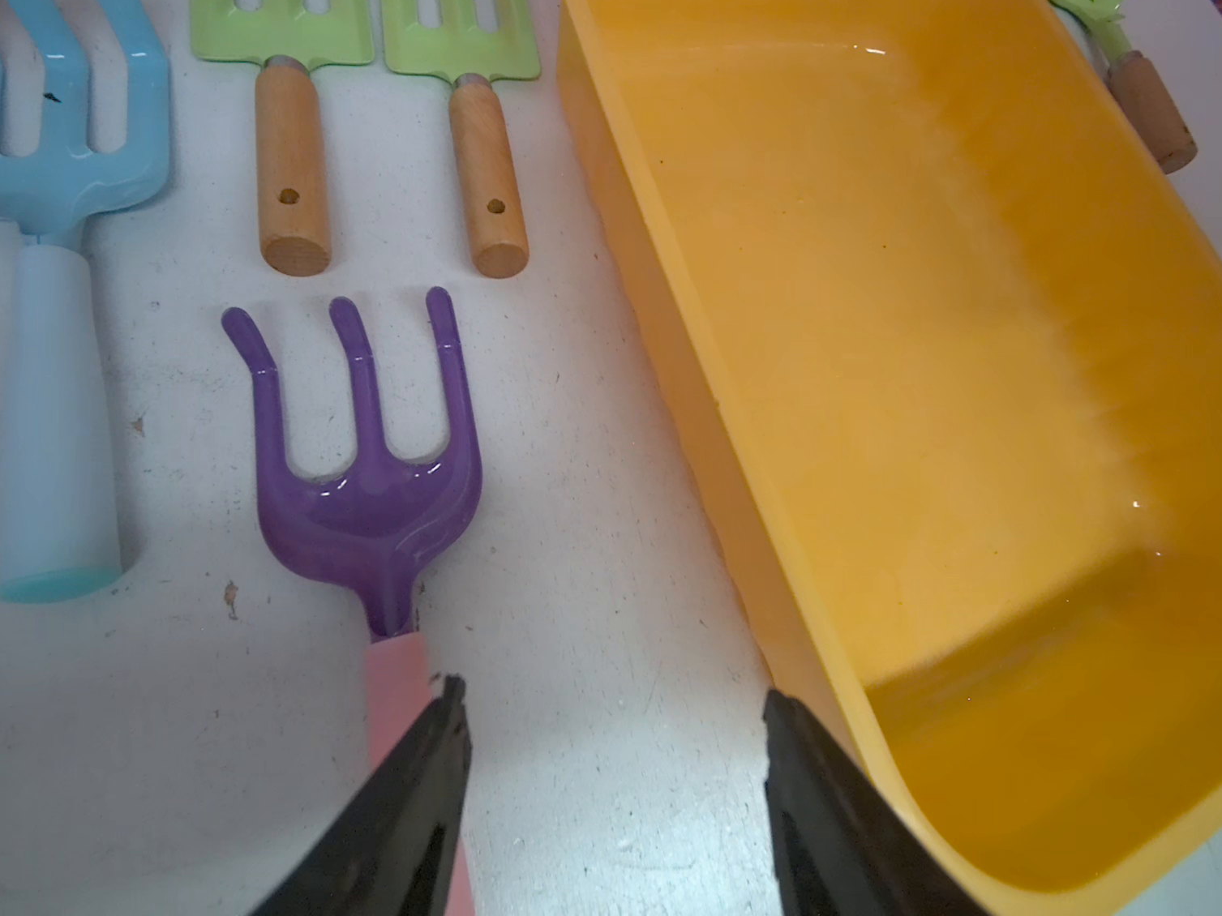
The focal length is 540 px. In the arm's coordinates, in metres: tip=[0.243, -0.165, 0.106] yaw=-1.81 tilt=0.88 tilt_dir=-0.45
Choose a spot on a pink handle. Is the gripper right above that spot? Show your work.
Pink handle: pixel (395, 657)
Where the gripper would land: (540, 697)
Gap right in the picture ≈ -0.045 m
Gap up in the picture ≈ 0.012 m
Picture right, in the arm's axes = (cos(yaw), sin(yaw)) = (cos(-1.81), sin(-1.81)) = (-0.237, -0.972)
Picture up, in the arm's axes = (-sin(yaw), cos(yaw)) = (0.972, -0.237)
Move = gap right × picture right + gap up × picture up = -0.045 × (-0.237, -0.972) + 0.012 × (0.972, -0.237) = (0.022, 0.041) m
Goal = tip + move = (0.243, -0.165) + (0.022, 0.041) = (0.265, -0.124) m
Distance to move = √(0.022² + 0.041²) = 0.047 m
Lined up (within 0.02 m)? 0.047 ≥ 0.02, so no
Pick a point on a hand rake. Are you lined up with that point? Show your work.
Hand rake: pixel (60, 556)
Where the gripper would land: (540, 697)
Gap right in the picture ≈ -0.132 m
Gap up in the picture ≈ 0.036 m
Picture right, in the arm's axes = (cos(yaw), sin(yaw)) = (cos(-1.81), sin(-1.81)) = (-0.237, -0.972)
Picture up, in the arm's axes = (-sin(yaw), cos(yaw)) = (0.972, -0.237)
Move = gap right × picture right + gap up × picture up = -0.132 × (-0.237, -0.972) + 0.036 × (0.972, -0.237) = (0.066, 0.120) m
Goal = tip + move = (0.243, -0.165) + (0.066, 0.120) = (0.309, -0.045) m
Distance to move = √(0.066² + 0.120²) = 0.137 m
Lined up (within 0.02 m)? 0.137 ≥ 0.02, so no
